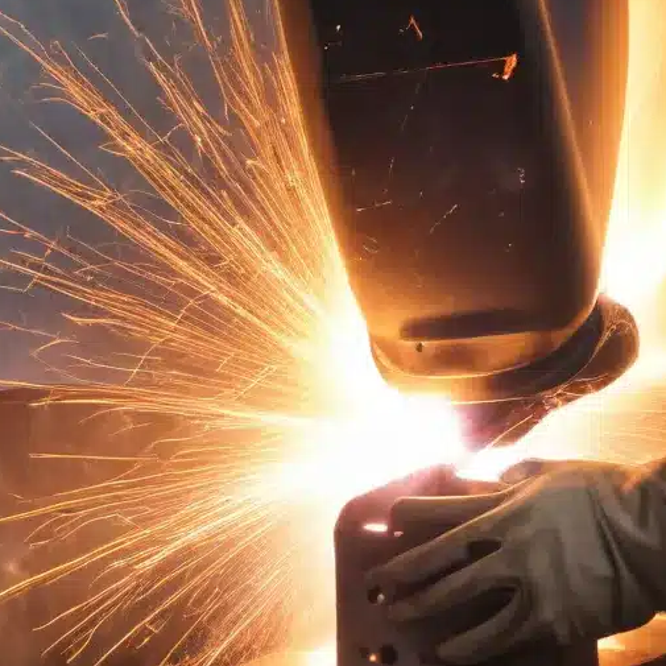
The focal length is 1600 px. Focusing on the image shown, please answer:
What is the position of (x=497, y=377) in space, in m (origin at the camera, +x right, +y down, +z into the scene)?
(0.14, 0.04, 1.36)

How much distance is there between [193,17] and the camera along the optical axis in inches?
89.4

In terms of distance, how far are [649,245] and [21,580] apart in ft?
3.16

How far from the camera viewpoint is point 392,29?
3.81 feet

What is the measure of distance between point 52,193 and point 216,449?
406 millimetres

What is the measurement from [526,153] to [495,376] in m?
0.23

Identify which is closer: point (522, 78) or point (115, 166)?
point (522, 78)

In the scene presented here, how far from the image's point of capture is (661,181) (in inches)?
92.0

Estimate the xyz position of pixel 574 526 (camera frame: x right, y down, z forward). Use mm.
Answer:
(198, 159, 1303)

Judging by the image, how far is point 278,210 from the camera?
228 cm

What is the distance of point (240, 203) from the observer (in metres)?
2.27

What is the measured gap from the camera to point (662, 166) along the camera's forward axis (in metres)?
2.35

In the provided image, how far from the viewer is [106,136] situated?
2.16 meters

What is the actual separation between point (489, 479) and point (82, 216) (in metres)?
0.83

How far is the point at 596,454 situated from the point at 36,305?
757mm

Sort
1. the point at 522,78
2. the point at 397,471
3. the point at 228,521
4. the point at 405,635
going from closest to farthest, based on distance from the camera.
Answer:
the point at 522,78, the point at 405,635, the point at 397,471, the point at 228,521

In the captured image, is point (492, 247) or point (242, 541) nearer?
point (492, 247)

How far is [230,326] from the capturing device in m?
2.24

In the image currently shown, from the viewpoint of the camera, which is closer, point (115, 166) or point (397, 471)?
point (397, 471)

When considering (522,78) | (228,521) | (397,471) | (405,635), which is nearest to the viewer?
(522,78)

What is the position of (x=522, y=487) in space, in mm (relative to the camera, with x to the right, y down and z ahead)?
(159, 129, 1330)

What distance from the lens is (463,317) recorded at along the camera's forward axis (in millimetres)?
1304

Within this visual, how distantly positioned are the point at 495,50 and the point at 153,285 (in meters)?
1.08
